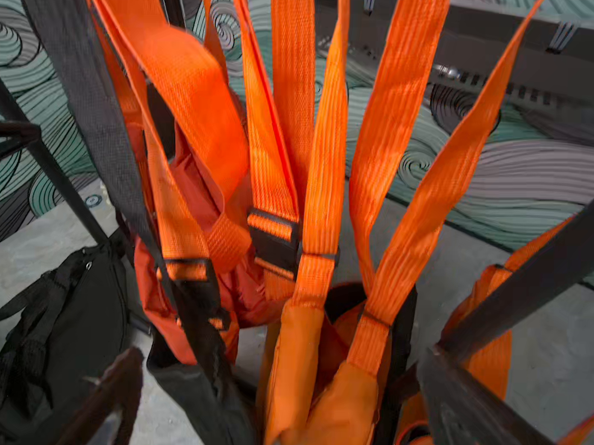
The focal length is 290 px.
The TCP must translate sideways to align with the orange bag @ (x=335, y=398), by five centimetres to the right.
In the wrist camera image, pointing straight at the orange bag @ (x=335, y=398) requires the gripper to move down.
The approach-axis offset between the TCP and the orange bag @ (x=335, y=398) is eight centimetres.
